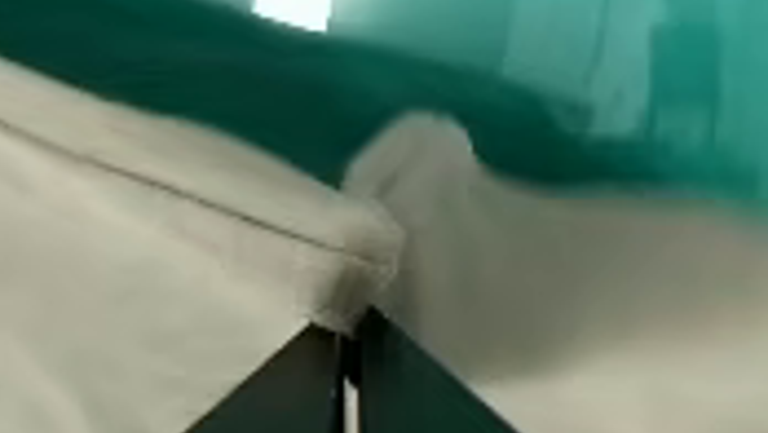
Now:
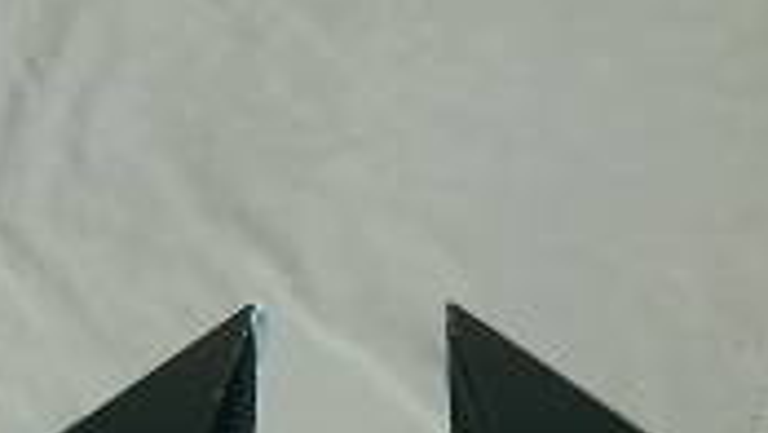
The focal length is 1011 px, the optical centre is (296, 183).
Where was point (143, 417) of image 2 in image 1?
on the gripper
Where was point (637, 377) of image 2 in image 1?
out of view
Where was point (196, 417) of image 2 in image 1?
on the gripper
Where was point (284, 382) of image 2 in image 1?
out of view
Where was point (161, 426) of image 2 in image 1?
on the gripper
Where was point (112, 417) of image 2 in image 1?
on the gripper
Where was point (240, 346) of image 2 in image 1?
on the gripper
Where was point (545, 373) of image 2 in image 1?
on the gripper
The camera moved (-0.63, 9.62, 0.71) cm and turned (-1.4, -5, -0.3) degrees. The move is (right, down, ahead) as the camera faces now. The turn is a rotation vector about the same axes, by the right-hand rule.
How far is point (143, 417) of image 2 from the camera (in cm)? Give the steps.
In image 1: it moves with the camera, so can't triangulate
Depth by eye ≈ 12.3 cm
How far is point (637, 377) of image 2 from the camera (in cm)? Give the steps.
In image 1: out of view, so can't triangulate
Depth by eye ≈ 36.1 cm
